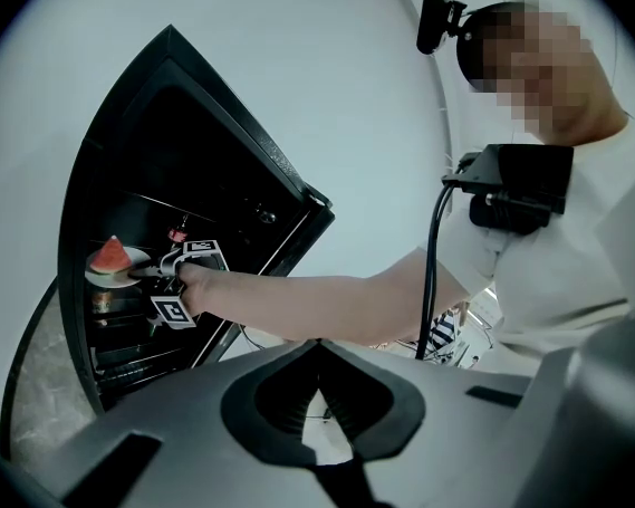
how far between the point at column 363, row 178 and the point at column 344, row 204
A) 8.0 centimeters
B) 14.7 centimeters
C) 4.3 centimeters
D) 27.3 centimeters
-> D
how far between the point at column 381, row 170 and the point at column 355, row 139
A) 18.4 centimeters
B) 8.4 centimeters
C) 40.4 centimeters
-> C
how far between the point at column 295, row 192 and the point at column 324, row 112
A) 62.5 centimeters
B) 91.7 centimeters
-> B
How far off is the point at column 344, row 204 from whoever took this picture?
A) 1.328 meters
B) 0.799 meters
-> A
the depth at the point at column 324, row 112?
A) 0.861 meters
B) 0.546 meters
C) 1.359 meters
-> A
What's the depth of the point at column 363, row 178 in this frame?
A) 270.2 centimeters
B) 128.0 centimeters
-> B
